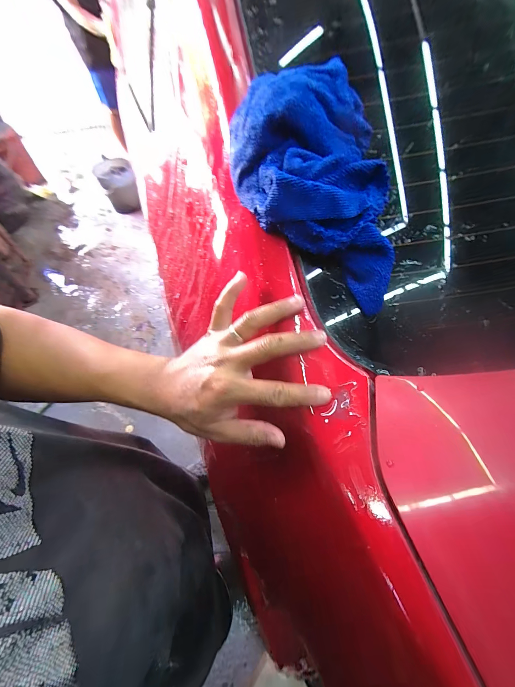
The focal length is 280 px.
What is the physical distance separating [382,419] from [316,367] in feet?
0.251

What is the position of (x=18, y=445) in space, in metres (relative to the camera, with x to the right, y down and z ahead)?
(-0.185, 0.081, 0.227)

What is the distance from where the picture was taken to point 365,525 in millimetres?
212

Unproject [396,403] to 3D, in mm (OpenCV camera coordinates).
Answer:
(132, 57, 251)

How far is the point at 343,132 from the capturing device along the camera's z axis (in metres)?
0.253

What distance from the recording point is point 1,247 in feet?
7.280

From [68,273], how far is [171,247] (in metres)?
2.202

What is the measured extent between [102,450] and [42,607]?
0.151 meters

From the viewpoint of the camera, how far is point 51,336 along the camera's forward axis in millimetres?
319

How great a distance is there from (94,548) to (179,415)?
131 millimetres

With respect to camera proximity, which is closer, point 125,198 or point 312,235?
point 312,235

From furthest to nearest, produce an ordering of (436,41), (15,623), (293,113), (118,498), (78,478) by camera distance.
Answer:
(436,41) → (118,498) → (78,478) → (293,113) → (15,623)

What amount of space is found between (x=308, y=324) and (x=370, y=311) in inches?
2.36

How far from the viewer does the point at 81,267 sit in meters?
2.237

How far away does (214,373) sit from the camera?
0.823 ft

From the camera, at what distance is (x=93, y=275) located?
2119 mm

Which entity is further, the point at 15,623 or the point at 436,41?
the point at 436,41

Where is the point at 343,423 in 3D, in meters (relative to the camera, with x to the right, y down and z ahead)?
(0.078, 0.072, 0.242)

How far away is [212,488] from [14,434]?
0.876 feet

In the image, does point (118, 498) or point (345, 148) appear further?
point (118, 498)

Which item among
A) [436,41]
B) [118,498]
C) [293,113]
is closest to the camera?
[293,113]

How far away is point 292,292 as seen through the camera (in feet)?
0.877

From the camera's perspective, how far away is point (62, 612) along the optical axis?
0.643 ft
